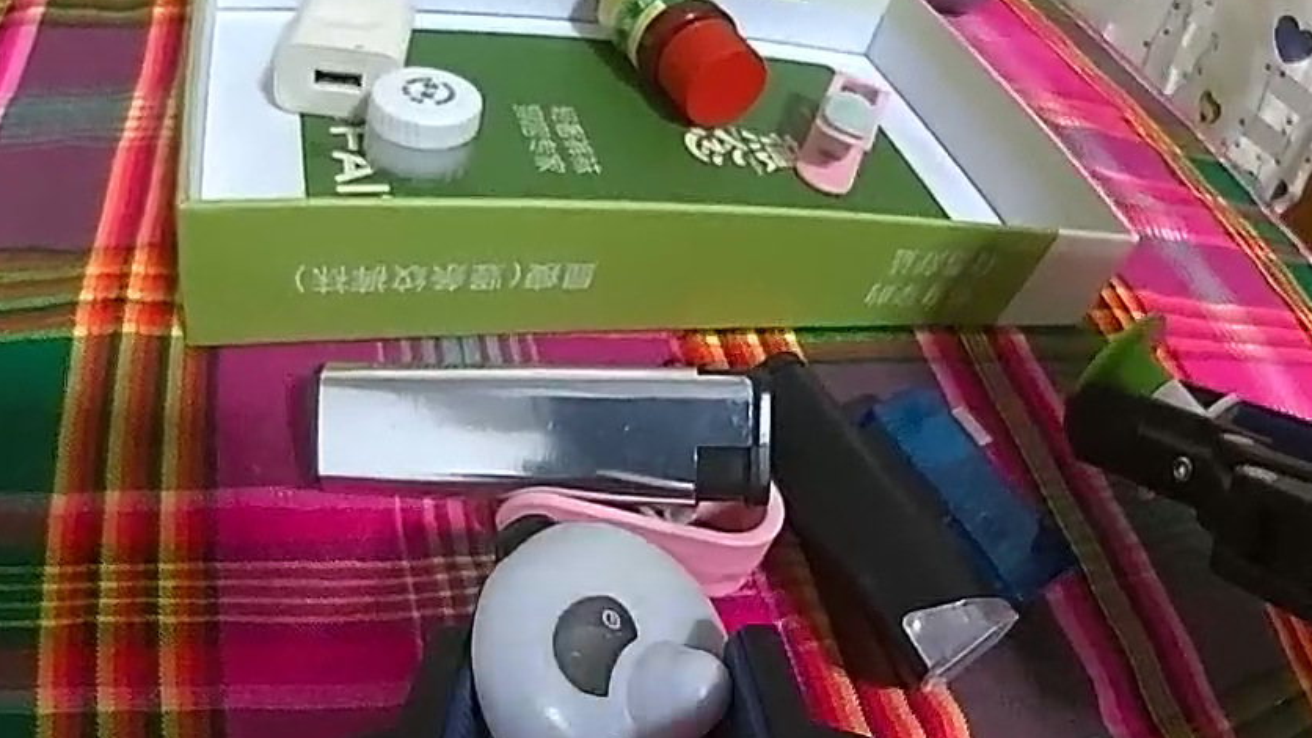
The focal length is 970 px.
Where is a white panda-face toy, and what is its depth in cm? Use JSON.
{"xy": [606, 690], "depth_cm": 10.8}
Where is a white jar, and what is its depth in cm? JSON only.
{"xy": [426, 116], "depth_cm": 21.1}
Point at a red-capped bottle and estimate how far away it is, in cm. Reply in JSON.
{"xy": [685, 38], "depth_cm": 25.6}
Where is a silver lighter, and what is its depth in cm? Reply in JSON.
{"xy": [535, 431], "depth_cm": 15.7}
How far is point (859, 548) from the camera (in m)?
0.158
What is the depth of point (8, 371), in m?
0.163
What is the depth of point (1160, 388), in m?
0.195
